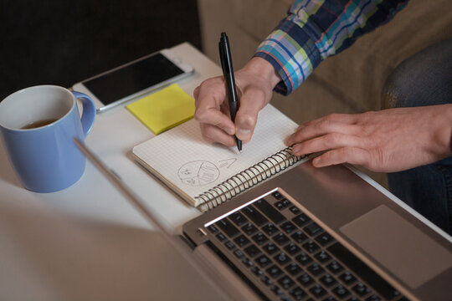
The distance from the yellow sticky note seen at [163, 109] to the spiral notebook seen at [218, 161] is 12 centimeters.
From the viewpoint of this photo, the laptop key seen at [269, 211] is 78 centimeters away.
The picture puts the black pen at a depth of 84 centimeters.
